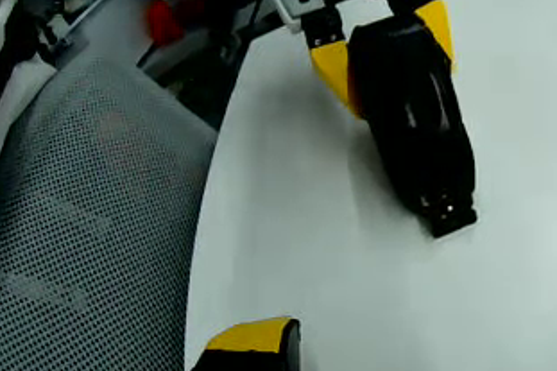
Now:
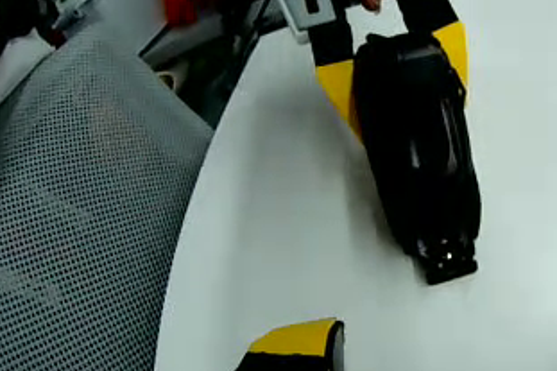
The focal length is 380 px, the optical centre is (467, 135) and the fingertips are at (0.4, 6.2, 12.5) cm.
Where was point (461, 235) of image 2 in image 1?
[459, 188]
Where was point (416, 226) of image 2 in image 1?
[417, 182]
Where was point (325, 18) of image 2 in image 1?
[315, 6]
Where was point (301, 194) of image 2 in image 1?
[308, 173]
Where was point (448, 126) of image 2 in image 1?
[439, 92]
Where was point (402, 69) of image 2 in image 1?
[392, 42]
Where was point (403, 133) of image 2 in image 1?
[399, 96]
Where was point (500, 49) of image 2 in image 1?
[482, 28]
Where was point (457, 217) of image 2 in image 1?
[454, 173]
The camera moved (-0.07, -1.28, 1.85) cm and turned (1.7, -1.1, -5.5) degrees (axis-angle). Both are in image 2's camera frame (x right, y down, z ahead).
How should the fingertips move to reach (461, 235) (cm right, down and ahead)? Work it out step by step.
In image 1: (459, 188)
Lens distortion: small
Corrected for the turn = (459, 188) rotated by (-1.7, 1.1, 5.5) degrees = (461, 199)
Disparity in y = 199 − 235 = -36 px
Pixels from centre = 199 − 135 = 64 px
Depth = (focal length × move down − pixels from centre × move ahead) ÷ disparity = (380 × (-1.28) − 64 × 1.85) ÷ (-36) = (-486.4 − 118.4) ÷ (-36) = -604.8 ÷ (-36) = 16.8 cm
Right of the camera = (x − centre x) × depth ÷ focal length = (461 − 467) × 16.8 ÷ 380 = -0.3 cm
Down from the camera = (y − centre y) × depth ÷ focal length = (235 − 135) × 16.8 ÷ 380 = 4.4 cm
Offset = (right, down, depth) − fingertips = (-0.3, 4.4, 16.8) − (0.4, 6.2, 12.5) = (-0.7, -1.8, 4.3) cm
Between the fingers? no
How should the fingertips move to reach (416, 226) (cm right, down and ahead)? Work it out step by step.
In image 1: (417, 182)
Lens distortion: too large to triangulate
Depth by eye ≈ 16.0 cm
Right of the camera ≈ -2.2 cm
Down from the camera ≈ 4.0 cm
Offset = (right, down, depth) − fingertips = (-2.2, 4.0, 16.0) − (0.4, 6.2, 12.5) = (-2.6, -2.2, 3.5) cm
Between the fingers? no
